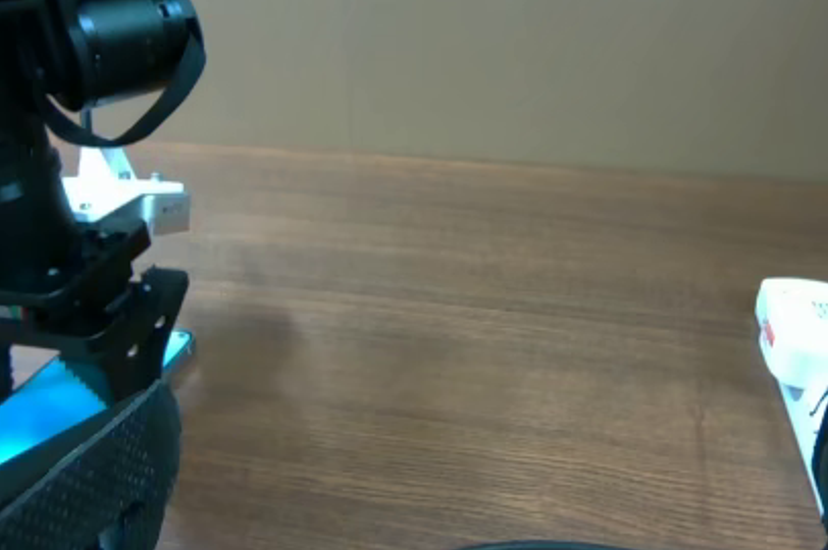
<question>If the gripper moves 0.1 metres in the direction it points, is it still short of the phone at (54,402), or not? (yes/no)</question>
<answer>yes</answer>
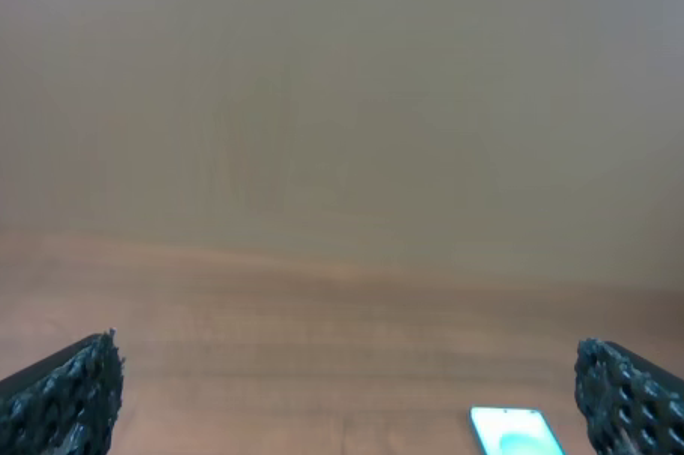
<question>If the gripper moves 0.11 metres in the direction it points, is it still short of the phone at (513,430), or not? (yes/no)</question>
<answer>yes</answer>
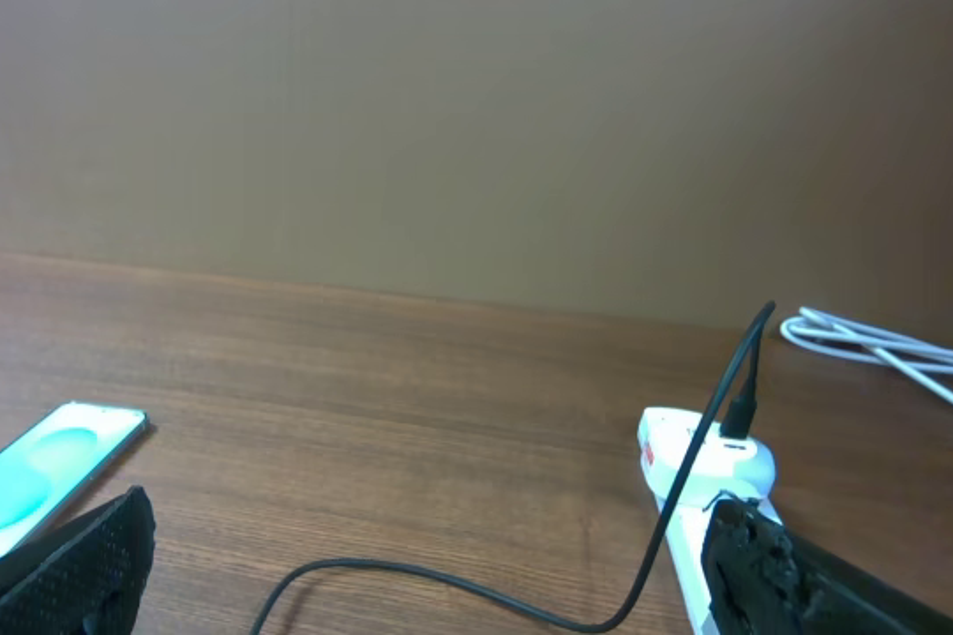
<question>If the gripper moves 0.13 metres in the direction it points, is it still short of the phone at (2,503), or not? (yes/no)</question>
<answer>yes</answer>
